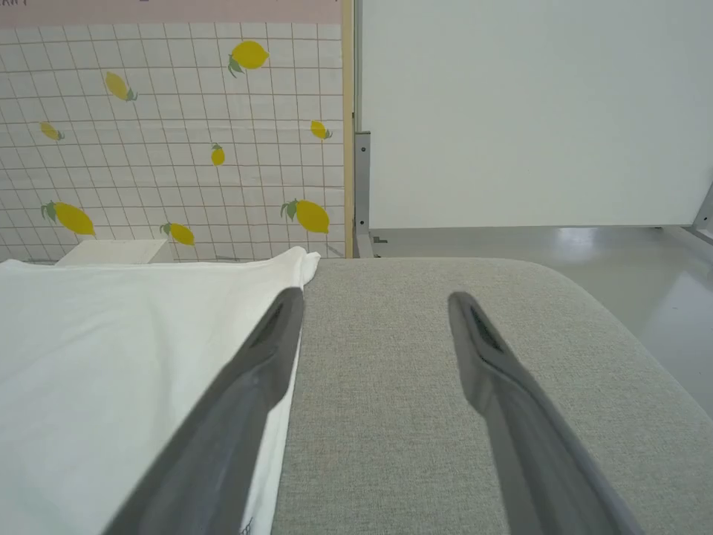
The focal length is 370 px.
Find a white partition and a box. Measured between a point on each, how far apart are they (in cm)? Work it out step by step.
White partition: at (555, 111), depth ≈ 96.7 cm
Box: at (113, 252), depth ≈ 88.4 cm
Offset in the image plane ≈ 118.6 cm
Depth offset = 96.7 - 88.4 = 8.3 cm
Total distance = √(offset in the image plane² + depth offset²) = √(118.6² + 8.3²) = 118.9 cm
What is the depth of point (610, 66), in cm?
91.4
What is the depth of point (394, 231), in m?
1.235
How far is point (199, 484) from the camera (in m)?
0.057
